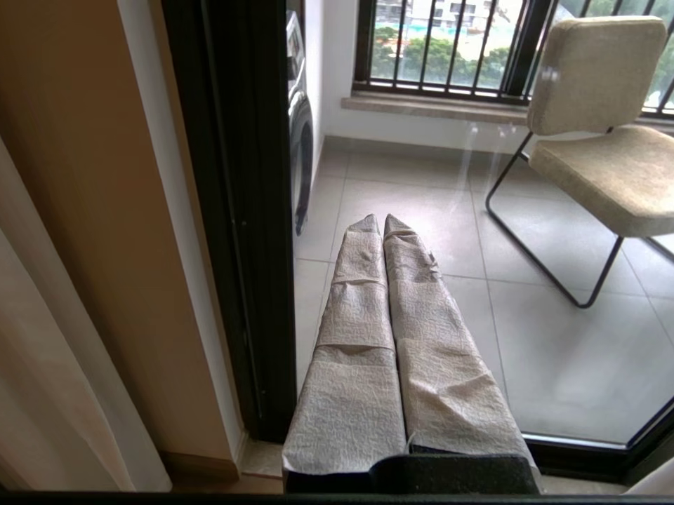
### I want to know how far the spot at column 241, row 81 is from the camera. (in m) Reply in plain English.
The camera is 0.615 m from the spot at column 241, row 81.

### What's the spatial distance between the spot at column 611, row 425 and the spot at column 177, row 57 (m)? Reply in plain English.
Looks like 1.404 m.

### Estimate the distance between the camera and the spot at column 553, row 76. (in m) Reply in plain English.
About 1.534 m from the camera.

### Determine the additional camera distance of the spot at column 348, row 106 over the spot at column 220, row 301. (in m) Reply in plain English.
Close to 1.253 m.

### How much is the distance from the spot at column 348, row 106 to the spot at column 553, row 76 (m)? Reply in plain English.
That's roughly 0.868 m.

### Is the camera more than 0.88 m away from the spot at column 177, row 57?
nope

